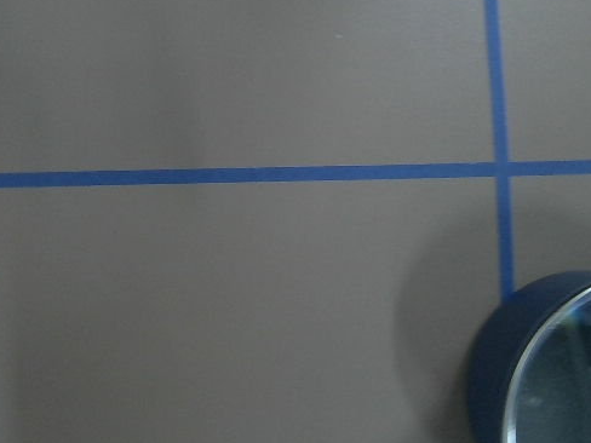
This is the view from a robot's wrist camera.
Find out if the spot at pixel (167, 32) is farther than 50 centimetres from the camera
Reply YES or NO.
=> NO.
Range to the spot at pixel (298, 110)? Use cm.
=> 39.1 centimetres.
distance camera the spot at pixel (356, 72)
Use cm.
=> 39.2 centimetres.
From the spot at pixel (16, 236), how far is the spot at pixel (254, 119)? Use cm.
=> 17.9 centimetres.
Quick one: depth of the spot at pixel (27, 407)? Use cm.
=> 38.2 centimetres.
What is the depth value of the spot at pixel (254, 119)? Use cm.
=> 39.0 centimetres.
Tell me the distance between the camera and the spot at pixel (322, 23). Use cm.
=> 39.3 centimetres.
